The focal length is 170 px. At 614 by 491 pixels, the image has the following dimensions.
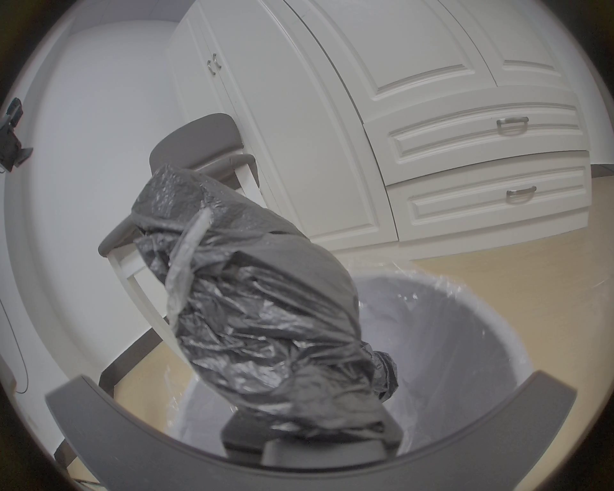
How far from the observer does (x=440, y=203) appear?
0.375 m

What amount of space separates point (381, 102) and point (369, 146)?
12.6cm

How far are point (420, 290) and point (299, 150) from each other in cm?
53.4

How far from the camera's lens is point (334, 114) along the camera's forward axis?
396mm

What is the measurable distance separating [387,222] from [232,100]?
2.479ft

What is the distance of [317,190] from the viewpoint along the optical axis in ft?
1.785

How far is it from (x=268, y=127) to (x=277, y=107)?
0.260 ft

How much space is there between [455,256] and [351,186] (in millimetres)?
396

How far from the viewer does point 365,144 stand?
0.402 metres

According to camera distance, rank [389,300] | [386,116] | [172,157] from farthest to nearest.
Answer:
[172,157], [386,116], [389,300]

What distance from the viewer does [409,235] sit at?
461 millimetres

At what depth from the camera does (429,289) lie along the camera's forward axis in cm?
10.4

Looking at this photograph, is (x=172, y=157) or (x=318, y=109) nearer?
(x=318, y=109)

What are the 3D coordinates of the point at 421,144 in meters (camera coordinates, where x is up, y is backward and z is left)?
(0.254, -0.326, -0.290)

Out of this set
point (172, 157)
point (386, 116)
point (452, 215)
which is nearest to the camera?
point (386, 116)

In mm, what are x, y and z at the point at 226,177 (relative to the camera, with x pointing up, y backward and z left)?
(112, -246, 132)

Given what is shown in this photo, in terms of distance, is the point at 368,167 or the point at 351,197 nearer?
the point at 368,167

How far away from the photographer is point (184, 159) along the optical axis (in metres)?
0.495

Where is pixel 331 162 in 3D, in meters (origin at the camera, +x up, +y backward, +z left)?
(0.256, -0.474, -0.078)

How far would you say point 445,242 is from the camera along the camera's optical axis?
41.6 centimetres

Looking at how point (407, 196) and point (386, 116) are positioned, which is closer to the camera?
point (386, 116)

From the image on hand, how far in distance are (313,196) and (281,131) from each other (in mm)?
252

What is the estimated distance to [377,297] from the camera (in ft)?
0.477
